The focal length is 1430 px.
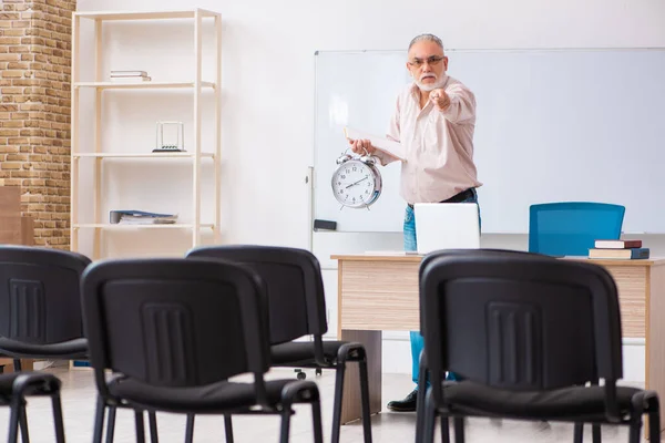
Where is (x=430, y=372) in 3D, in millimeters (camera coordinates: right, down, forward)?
(234, 361, 3415)

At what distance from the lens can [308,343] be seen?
487 cm

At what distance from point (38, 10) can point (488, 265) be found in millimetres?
6954

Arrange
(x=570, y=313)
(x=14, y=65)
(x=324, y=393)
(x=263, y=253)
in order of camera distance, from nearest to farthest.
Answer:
(x=570, y=313), (x=263, y=253), (x=324, y=393), (x=14, y=65)

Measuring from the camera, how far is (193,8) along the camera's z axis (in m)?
10.0

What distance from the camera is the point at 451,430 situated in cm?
634

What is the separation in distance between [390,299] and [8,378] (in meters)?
2.56

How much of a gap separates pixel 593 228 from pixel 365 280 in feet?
3.34

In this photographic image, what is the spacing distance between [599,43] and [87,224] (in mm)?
3622

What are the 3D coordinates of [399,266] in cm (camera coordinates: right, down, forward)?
(29, 19, 616)

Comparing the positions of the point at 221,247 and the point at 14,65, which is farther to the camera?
the point at 14,65

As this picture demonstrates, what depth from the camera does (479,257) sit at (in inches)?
125

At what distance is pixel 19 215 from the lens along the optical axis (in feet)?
27.2

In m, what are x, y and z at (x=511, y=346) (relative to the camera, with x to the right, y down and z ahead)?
(0.40, 0.28, 3.23)

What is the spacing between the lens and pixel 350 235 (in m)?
9.59

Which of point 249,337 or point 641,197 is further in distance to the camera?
point 641,197

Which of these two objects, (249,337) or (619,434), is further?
(619,434)

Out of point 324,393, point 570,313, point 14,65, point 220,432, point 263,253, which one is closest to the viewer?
point 570,313

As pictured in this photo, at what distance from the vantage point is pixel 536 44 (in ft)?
30.4

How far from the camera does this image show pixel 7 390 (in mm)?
3789

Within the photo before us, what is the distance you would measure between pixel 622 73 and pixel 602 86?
15 cm

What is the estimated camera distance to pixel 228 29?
9873mm

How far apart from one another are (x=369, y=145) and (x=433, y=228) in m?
0.82
